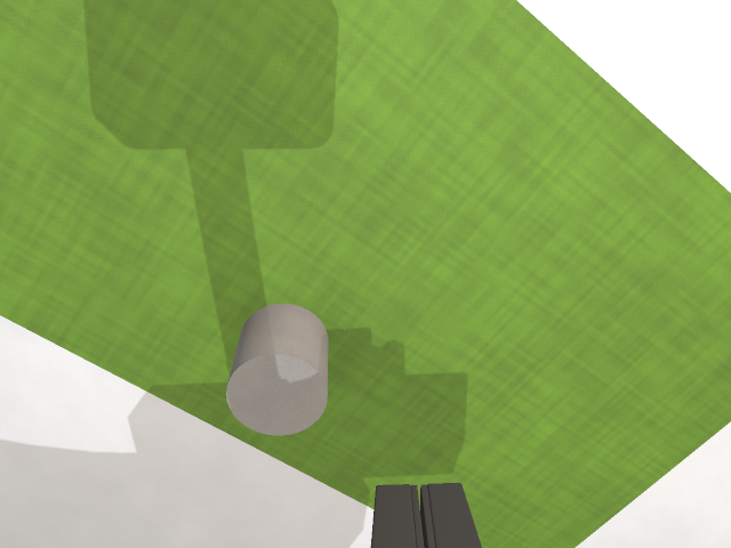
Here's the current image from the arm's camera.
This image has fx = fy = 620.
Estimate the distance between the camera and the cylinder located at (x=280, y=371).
The cylinder located at (x=280, y=371) has a depth from the camera of 22.9 cm.

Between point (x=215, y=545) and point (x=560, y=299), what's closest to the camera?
Checking point (x=215, y=545) against point (x=560, y=299), the one with less depth is point (x=560, y=299).

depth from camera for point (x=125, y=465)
Along the camera's viewing axis, point (x=125, y=465) is 29.6 cm out.

